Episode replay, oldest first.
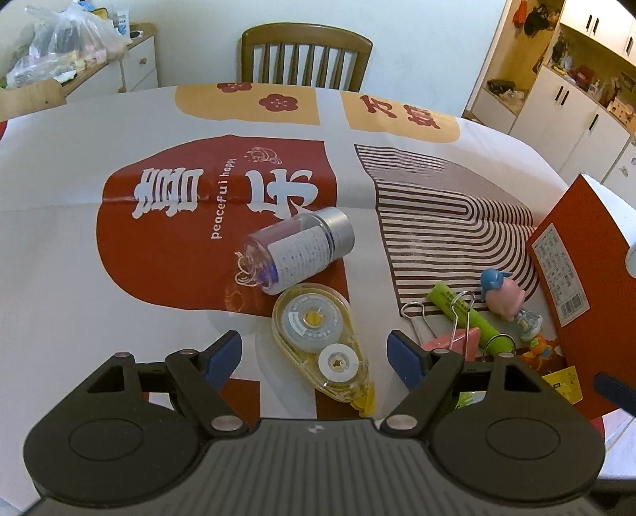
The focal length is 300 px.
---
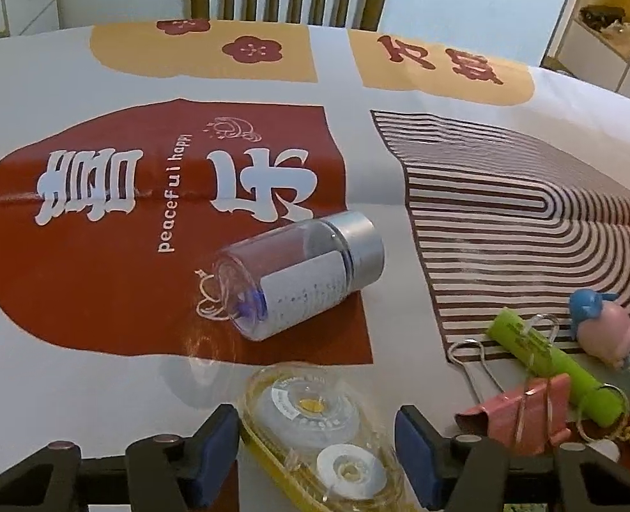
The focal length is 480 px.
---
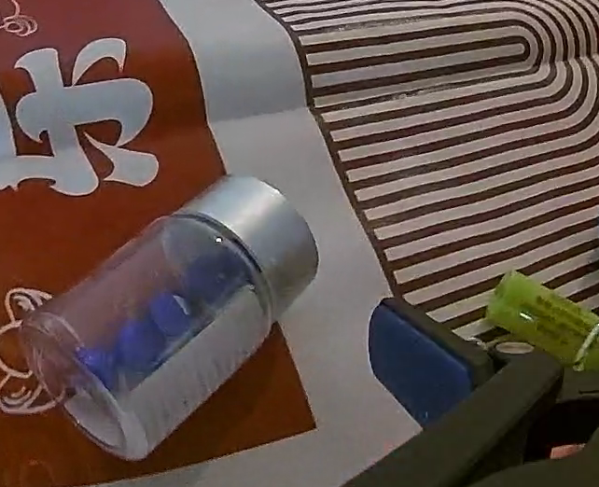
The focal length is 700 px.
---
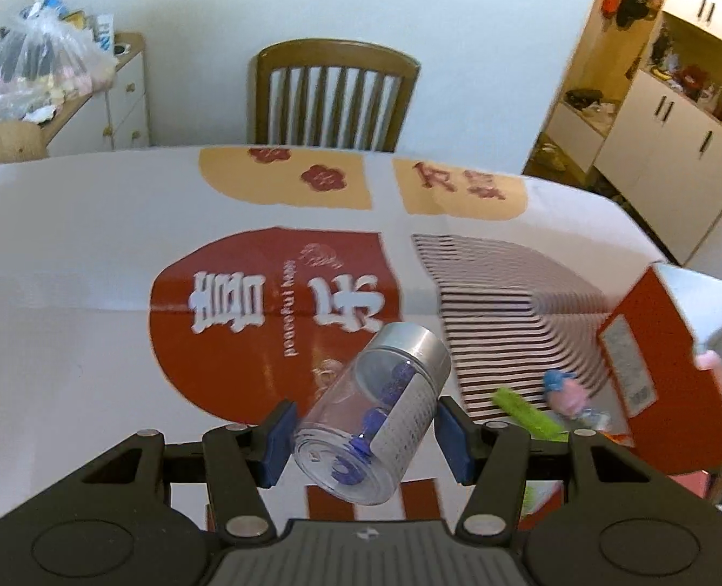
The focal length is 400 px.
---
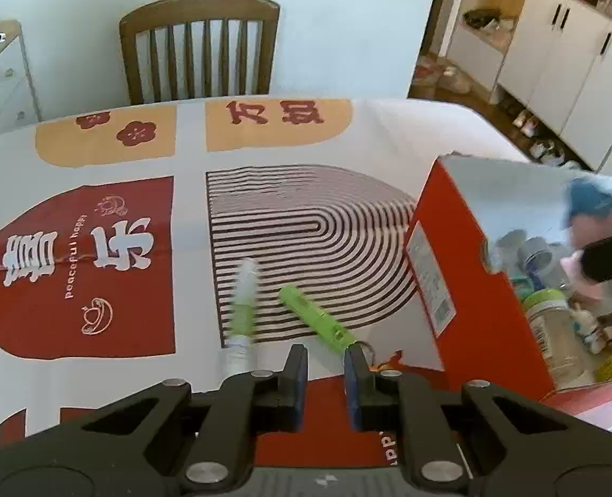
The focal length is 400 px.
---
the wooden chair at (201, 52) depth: 107 centimeters
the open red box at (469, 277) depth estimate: 27 centimeters
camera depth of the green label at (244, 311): 32 centimeters
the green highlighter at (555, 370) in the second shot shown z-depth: 20 centimeters
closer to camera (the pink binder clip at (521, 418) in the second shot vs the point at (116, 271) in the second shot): the pink binder clip at (521, 418) in the second shot
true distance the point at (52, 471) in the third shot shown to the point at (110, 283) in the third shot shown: 5 centimeters
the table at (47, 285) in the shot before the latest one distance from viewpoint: 30 centimeters
